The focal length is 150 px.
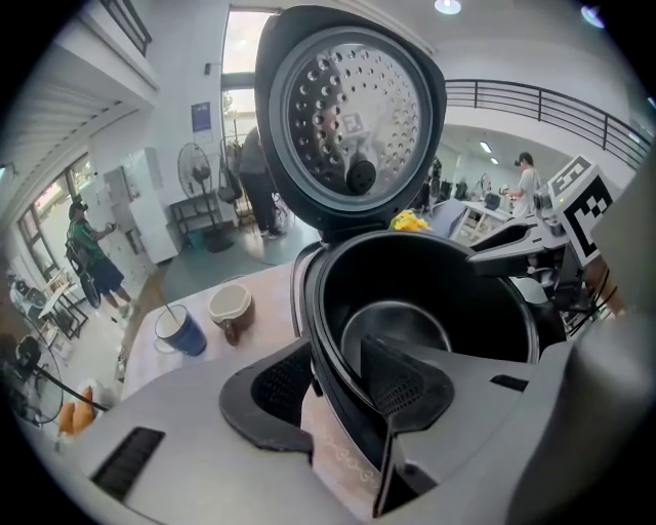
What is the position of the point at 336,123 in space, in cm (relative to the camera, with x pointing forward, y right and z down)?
(13.1, 0.3, -14.4)

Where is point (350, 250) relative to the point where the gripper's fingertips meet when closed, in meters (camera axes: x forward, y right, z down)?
(0.032, 0.007, -0.063)

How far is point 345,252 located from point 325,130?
11.5 cm

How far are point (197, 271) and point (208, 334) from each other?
1.93 meters

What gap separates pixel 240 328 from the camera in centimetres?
27.3

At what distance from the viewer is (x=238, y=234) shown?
7.571 ft

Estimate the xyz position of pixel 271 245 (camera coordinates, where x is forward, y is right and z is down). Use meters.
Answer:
(2.072, -0.880, -0.219)

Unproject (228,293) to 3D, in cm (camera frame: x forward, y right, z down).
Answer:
(28.9, -22.5, 6.9)

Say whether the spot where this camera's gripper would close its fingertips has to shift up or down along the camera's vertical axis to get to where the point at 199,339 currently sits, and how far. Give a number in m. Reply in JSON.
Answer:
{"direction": "down", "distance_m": 0.104}

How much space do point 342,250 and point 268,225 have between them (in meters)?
2.33

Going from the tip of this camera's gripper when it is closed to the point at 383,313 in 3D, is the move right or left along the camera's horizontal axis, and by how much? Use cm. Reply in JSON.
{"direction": "right", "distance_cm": 5.1}

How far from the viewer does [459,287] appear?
0.19 meters

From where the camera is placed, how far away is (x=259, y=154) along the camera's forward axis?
1495mm

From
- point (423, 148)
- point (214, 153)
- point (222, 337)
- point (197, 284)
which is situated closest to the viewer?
point (423, 148)

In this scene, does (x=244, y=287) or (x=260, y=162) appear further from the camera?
(x=260, y=162)

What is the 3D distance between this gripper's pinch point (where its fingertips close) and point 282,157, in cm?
14.8

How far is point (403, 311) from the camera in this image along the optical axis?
0.17 m

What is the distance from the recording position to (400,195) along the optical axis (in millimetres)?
228

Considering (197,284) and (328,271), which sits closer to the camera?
(328,271)

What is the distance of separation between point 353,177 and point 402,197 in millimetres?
100

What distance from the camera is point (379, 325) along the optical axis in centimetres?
16.6

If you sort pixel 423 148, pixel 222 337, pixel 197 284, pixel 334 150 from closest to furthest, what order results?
1. pixel 334 150
2. pixel 423 148
3. pixel 222 337
4. pixel 197 284

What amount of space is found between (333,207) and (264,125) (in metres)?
0.12

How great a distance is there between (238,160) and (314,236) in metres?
1.65

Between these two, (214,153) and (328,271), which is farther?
(214,153)

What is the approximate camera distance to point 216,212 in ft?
7.43

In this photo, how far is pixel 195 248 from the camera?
1920mm
